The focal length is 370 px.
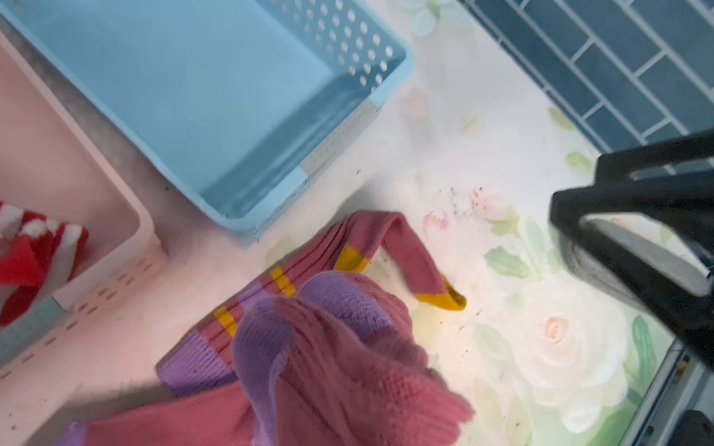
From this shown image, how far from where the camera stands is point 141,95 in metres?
0.325

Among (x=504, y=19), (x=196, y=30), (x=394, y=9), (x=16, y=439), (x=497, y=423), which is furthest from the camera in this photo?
(x=504, y=19)

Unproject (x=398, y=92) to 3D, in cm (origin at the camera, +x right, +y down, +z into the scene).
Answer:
(4.4, -12.8, 39.4)

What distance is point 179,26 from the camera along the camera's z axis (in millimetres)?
353

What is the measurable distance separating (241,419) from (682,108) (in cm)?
54.5

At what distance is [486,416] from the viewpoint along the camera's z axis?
31.1 centimetres

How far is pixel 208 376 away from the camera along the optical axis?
26.5 centimetres

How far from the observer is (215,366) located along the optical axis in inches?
10.51

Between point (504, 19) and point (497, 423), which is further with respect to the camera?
point (504, 19)

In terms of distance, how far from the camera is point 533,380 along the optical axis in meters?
0.330

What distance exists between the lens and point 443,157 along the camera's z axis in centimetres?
38.1

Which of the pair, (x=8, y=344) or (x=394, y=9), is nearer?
(x=8, y=344)

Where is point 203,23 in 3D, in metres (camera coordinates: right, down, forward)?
(-0.145, -0.175, 0.358)

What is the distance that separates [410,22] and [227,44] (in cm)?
20.5

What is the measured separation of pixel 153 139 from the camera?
31.6 cm

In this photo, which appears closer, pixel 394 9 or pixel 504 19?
pixel 394 9

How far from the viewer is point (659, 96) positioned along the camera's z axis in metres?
0.426

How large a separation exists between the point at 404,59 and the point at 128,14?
25.7 centimetres

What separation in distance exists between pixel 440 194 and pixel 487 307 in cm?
11.3

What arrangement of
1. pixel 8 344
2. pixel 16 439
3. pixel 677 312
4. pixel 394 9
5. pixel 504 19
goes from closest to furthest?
pixel 677 312
pixel 8 344
pixel 16 439
pixel 394 9
pixel 504 19

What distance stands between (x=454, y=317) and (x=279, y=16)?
312 millimetres

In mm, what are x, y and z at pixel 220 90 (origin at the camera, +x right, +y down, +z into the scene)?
(-125, -113, 344)

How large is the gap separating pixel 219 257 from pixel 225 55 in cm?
18.2
